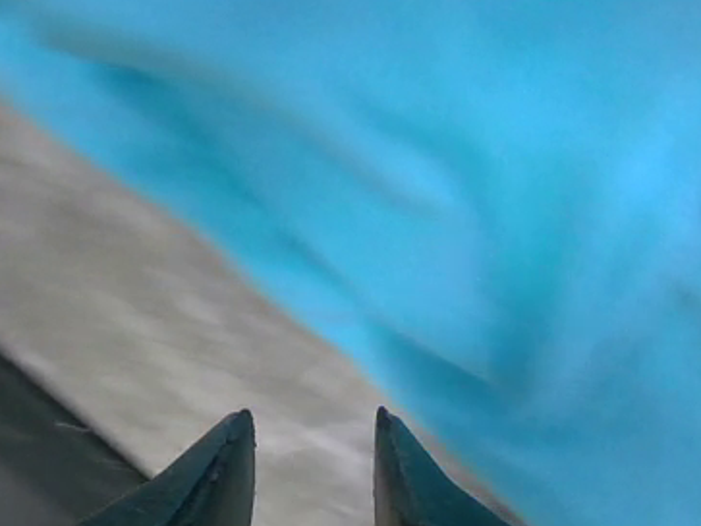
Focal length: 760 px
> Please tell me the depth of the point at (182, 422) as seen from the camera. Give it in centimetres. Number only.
23
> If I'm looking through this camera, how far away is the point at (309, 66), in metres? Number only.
0.21
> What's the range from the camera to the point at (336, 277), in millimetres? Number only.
214
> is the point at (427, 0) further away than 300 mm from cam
No
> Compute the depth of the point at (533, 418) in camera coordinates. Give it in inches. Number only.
8
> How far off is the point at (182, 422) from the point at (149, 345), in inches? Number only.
1
